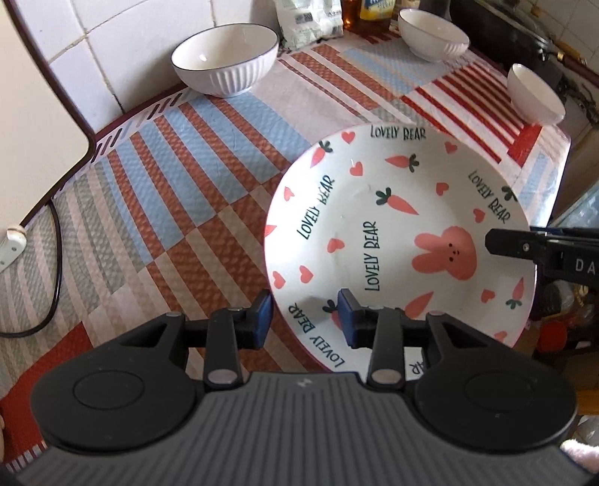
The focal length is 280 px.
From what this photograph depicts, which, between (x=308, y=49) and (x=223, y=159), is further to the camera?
(x=308, y=49)

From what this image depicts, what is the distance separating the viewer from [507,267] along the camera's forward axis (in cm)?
16.4

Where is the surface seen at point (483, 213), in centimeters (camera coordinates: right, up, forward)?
(14.5, 1.4, 19.0)

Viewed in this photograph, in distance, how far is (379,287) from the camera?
7.21 inches

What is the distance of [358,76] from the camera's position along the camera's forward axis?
31.3 centimetres

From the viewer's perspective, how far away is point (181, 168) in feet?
0.809

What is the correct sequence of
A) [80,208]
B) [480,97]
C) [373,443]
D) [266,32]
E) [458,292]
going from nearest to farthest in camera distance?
[373,443] < [458,292] < [80,208] < [266,32] < [480,97]

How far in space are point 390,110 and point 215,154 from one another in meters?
0.200

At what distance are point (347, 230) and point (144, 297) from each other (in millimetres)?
172

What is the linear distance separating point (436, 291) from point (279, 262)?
113 millimetres

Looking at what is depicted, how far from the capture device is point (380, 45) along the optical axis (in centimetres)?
35.5

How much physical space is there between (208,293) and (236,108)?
19.8cm

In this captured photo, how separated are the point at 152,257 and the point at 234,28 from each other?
0.284 m

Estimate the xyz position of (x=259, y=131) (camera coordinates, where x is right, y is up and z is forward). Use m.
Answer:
(-0.043, 0.101, 0.267)

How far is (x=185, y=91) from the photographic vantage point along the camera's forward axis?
29.4 cm

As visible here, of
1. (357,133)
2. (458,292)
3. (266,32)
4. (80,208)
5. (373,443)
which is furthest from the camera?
(266,32)

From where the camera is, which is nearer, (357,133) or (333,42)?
(357,133)

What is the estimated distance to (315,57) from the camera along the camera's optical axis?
1.070 feet

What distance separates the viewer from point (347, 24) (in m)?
0.369

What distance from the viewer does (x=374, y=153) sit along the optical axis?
206mm

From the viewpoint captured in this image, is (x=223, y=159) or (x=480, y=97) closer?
(x=223, y=159)

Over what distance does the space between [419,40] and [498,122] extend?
0.163 m

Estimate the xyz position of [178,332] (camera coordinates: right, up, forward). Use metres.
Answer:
(-0.041, -0.034, 0.081)
